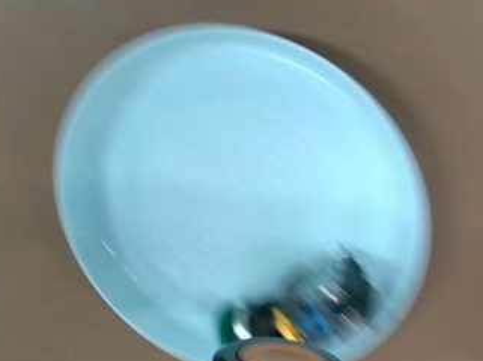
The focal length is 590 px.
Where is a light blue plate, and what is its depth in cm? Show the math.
Pixel: (221, 155)
Edges: (57, 204), (423, 185)
Size in pixels = sqrt((423 - 57)^2 + (204 - 185)^2) = 366 px
True size ≈ 18.5 cm
Distance from the camera = focal length * true size / size in pixels = 590 * 18.5 / 366 = 29.8 cm
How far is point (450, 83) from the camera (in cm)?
25.2
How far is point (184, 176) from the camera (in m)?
0.294
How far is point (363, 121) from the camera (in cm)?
25.9
